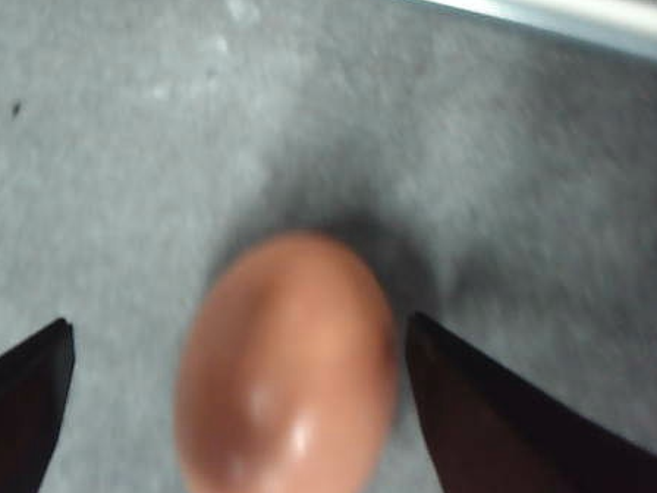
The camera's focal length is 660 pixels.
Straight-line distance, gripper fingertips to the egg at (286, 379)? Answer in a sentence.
Measured from the fingertips, the egg at (286, 379) is 0.011 m away.
